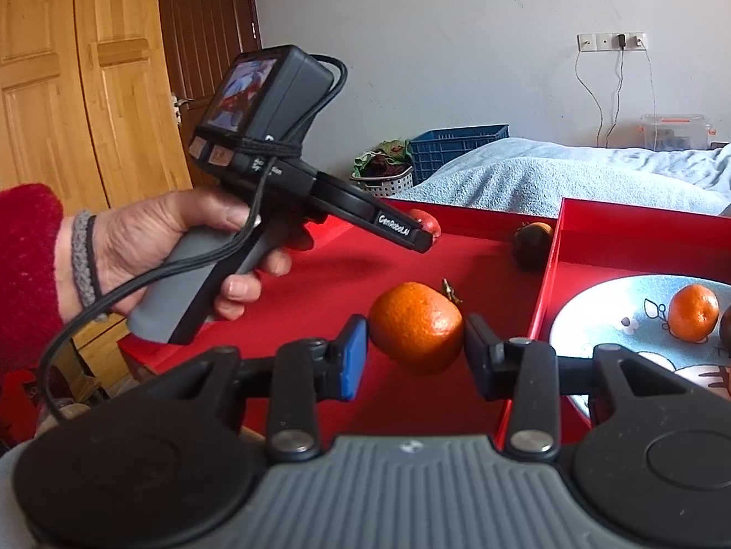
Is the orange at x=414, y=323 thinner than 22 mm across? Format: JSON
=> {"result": false}
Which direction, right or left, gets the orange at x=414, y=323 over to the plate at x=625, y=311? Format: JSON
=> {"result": "right"}
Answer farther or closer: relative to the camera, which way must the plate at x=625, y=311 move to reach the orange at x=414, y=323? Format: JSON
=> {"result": "closer"}
